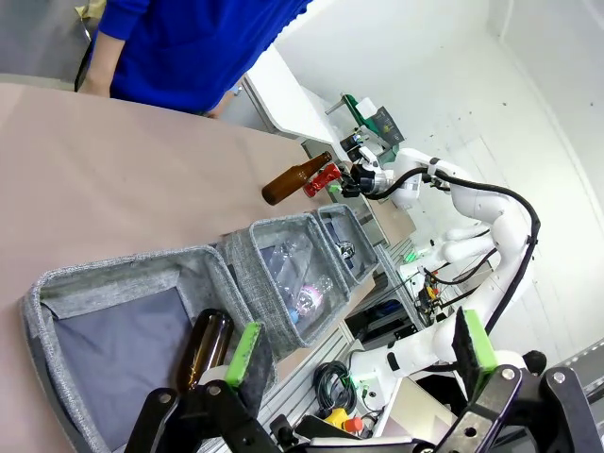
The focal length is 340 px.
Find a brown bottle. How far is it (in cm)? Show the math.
Location: (296, 176)
Edges: (264, 199), (329, 154)
Size in the image = √((329 − 264)² + (199 − 154)²) = 79 px
Real size ≈ 19.4 cm
Distance = focal length × real size ÷ size in the image = 340 × 19.4 ÷ 79 = 83.5 cm
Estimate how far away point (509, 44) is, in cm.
247.7
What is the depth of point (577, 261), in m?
2.638
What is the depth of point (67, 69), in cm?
152.5
